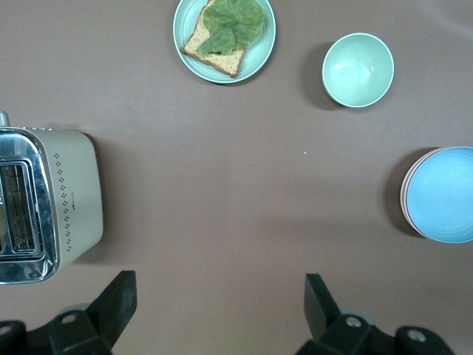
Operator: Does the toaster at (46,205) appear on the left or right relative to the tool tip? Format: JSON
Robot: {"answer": "left"}
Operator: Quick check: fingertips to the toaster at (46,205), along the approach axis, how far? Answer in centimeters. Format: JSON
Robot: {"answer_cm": 28}
